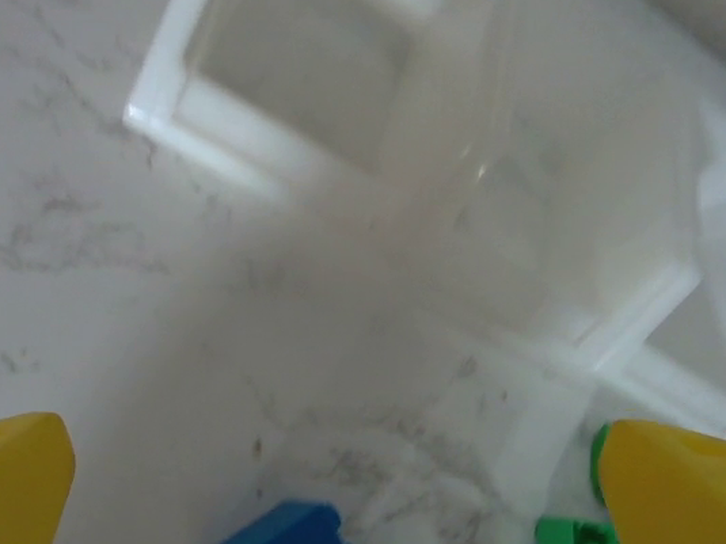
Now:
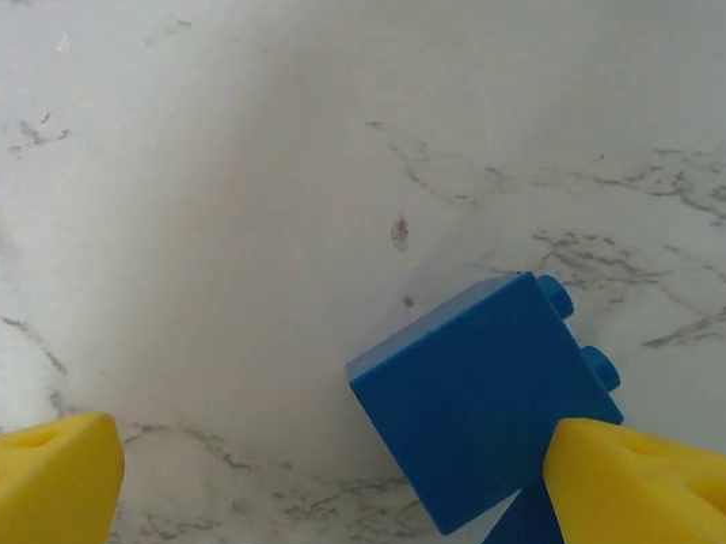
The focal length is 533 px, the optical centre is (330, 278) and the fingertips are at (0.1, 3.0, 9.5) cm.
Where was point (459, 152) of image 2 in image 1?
[292, 399]
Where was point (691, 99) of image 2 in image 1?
[405, 380]
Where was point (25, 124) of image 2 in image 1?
[4, 354]
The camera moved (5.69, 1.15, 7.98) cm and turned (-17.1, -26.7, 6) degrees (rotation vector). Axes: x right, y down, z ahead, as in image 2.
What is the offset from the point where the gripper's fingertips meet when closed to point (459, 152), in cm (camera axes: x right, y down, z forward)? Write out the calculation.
Same point in image 1: (292, 399)
Lens distortion: small
Without the rotation = (292, 399) rotated by (17.1, 26.7, -6) degrees = (557, 228)
Parallax in x = 557 − 459 = 98 px
Pixels from centre = 557 − 330 = 227 px
Depth = (focal length × move right − pixels from centre × move ahead) ÷ parallax = (533 × 5.69 − 227 × 7.98) ÷ 98 = (3032.77 − 1811.46) ÷ 98 = 1221.31 ÷ 98 = 12.5 cm
Right of the camera = (x − centre x) × depth ÷ focal length = (459 − 330) × 12.5 ÷ 533 = 3.0 cm
Down from the camera = (y − centre y) × depth ÷ focal length = (152 − 278) × 12.5 ÷ 533 = -3.0 cm
From the fingertips = (right, down, depth) − fingertips = (3.0, -3.0, 12.5) − (0.1, 3.0, 9.5) = (2.9, -6.0, 3.0) cm
Between the fingers? no
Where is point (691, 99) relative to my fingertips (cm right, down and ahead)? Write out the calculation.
Same point in image 1: (405, 380)
Lens distortion: small
Without the rotation = (405, 380) rotated by (17.1, 26.7, -6) degrees = (702, 196)
Parallax in y = 196 − 99 = 97 px
Pixels from centre = 196 − 278 = -82 px
Depth = (focal length × move down − pixels from centre × move ahead) ÷ parallax = (533 × 1.15 − (-82) × 7.98) ÷ 97 = (612.95 − (-654.36)) ÷ 97 = 1267.31 ÷ 97 = 13.1 cm
Right of the camera ≈ 9.0 cm
Down from the camera ≈ -4.5 cm
From the fingertips = (right, down, depth) − fingertips = (9.0, -4.5, 13.1) − (0.1, 3.0, 9.5) = (8.9, -7.5, 3.6) cm
Between the fingers? no
